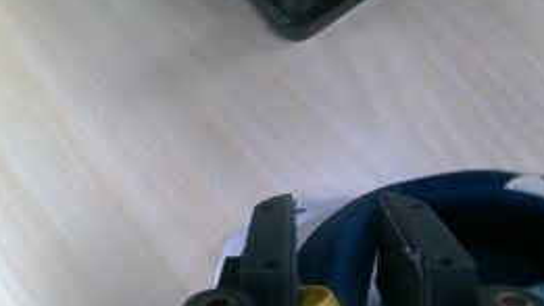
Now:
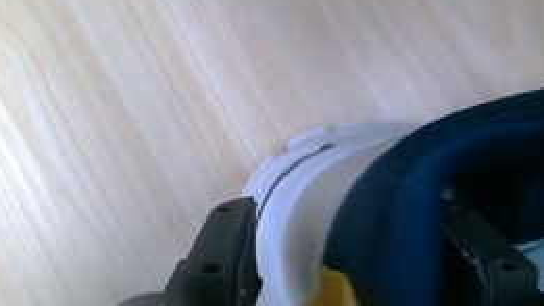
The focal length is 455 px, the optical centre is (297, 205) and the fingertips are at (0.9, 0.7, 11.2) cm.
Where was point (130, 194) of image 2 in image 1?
out of view
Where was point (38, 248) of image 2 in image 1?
out of view
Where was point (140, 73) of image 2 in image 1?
[68, 198]
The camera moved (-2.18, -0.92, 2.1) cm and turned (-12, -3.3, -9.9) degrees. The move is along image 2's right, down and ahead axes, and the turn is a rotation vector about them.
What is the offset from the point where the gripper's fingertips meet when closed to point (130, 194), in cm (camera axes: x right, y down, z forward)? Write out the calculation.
Same point in image 1: out of view, so can't triangulate
Depth ≈ 17.0 cm
Right of the camera = (x - centre x) · depth / focal length = (130 - 297) · 17.0 / 455 = -6.2 cm
Down from the camera = (y - centre y) · depth / focal length = (194 - 205) · 17.0 / 455 = -0.4 cm
Offset = (right, down, depth) - fingertips = (-6.2, -0.4, 17.0) - (0.9, 0.7, 11.2) = (-7.1, -1.1, 5.8) cm
Is that point where the fingertips would close? no
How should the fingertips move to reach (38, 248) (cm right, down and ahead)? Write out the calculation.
Same point in image 1: out of view, so can't triangulate
Depth ≈ 17.2 cm
Right of the camera = (x - centre x) · depth / focal length = (38 - 297) · 17.2 / 455 = -9.8 cm
Down from the camera = (y - centre y) · depth / focal length = (248 - 205) · 17.2 / 455 = 1.6 cm
Offset = (right, down, depth) - fingertips = (-9.8, 1.6, 17.2) - (0.9, 0.7, 11.2) = (-10.7, 0.9, 6.0) cm
Is that point where the fingertips would close? no
